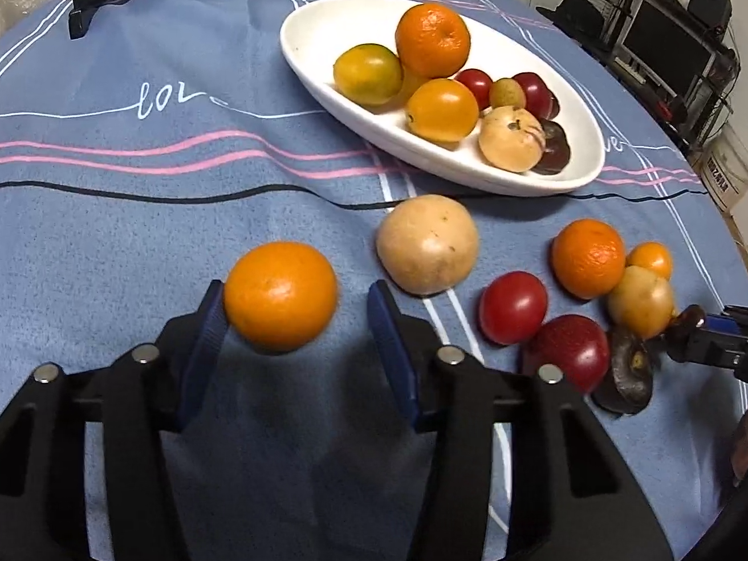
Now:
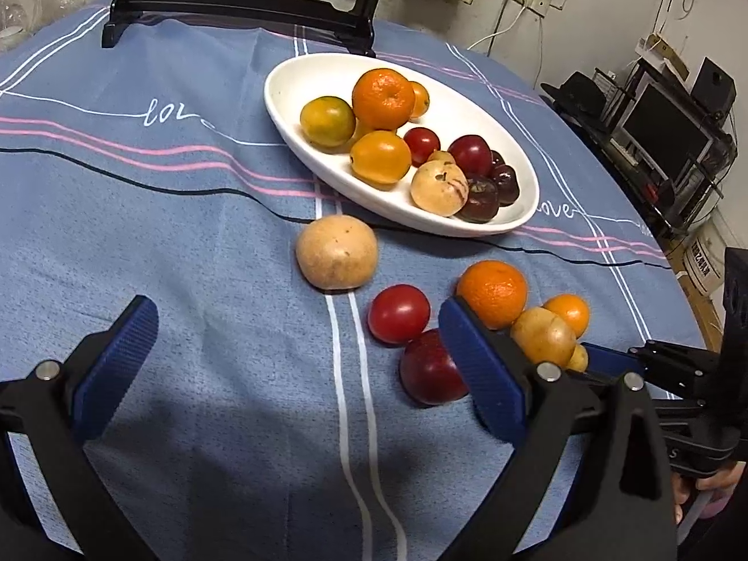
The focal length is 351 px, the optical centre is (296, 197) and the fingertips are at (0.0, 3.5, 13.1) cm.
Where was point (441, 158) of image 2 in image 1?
[508, 103]
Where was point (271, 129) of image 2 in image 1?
[299, 94]
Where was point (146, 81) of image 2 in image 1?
[129, 65]
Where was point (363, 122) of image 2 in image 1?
[412, 71]
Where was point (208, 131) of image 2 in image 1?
[222, 111]
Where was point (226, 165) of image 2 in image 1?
[258, 152]
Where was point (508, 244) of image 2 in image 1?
[580, 192]
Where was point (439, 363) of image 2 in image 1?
[575, 364]
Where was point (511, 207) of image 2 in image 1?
[579, 151]
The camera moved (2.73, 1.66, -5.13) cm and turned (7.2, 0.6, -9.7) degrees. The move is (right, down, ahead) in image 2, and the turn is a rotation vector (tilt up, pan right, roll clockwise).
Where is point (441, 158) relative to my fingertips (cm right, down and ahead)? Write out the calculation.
In image 1: (508, 103)
Lens distortion: too large to triangulate
Depth by eye ~ 24.7 cm
Right of the camera ~ 10.9 cm
Down from the camera ~ -2.9 cm
From the fingertips = (right, down, depth) - fingertips = (10.9, -2.9, 24.7) - (0.0, 3.5, 13.1) = (10.9, -6.4, 11.6) cm
Between the fingers? no
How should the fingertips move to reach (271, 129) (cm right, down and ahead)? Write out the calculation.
In image 1: (299, 94)
Lens distortion: small
With the camera's turn undone = (299, 94) rotated by (-7.2, -0.6, 9.7) degrees = (308, 142)
Shift in x = 308 - 271 = 37 px
Pixels from centre = 308 - 296 = 12 px
Depth = (focal length * move right - pixels from centre * move ahead) / shift = (351 * 2.73 - 12 * (-5.13)) / 37 = (958.23 - (-61.56)) / 37 = 1019.79 / 37 = 27.6 cm
Right of the camera = (x - centre x) * depth / focal length = (271 - 296) * 27.6 / 351 = -2.0 cm
Down from the camera = (y - centre y) * depth / focal length = (129 - 197) * 27.6 / 351 = -5.3 cm
From the fingertips = (right, down, depth) - fingertips = (-2.0, -5.3, 27.6) - (0.0, 3.5, 13.1) = (-2.0, -8.8, 14.5) cm
Between the fingers? no
